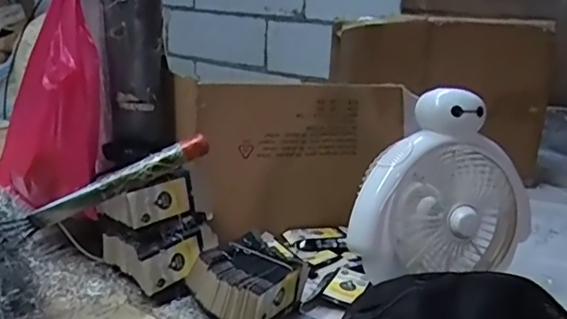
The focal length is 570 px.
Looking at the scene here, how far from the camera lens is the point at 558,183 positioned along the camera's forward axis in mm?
1295

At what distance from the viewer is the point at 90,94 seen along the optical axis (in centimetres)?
73.6

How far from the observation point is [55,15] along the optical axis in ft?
2.42

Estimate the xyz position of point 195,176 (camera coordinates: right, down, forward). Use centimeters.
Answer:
(-11.9, 2.2, 76.0)

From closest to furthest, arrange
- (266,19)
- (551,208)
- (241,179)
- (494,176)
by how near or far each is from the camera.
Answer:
(494,176)
(241,179)
(551,208)
(266,19)

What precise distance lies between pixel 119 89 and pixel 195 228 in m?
0.22

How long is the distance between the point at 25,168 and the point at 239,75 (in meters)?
1.72

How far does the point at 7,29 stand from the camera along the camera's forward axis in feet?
8.50

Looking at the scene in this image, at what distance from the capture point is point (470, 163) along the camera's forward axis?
72.4 centimetres

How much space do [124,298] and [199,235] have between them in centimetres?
12.2

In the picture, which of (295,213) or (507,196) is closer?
(507,196)

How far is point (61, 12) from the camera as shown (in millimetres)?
733

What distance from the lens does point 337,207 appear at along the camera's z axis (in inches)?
36.33

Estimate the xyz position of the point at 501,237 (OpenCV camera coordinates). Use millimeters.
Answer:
(299, 107, 778)

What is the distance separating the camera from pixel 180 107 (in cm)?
83.8

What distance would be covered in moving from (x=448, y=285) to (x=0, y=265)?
0.49m

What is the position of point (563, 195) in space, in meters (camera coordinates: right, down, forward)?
(0.609, 0.079, 1.231)

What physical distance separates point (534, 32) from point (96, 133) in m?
0.81

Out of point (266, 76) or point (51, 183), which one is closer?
point (51, 183)

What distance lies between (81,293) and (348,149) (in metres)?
0.45

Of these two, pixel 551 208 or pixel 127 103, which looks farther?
pixel 551 208

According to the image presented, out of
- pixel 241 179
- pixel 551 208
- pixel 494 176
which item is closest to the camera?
pixel 494 176

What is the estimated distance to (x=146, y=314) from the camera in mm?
677
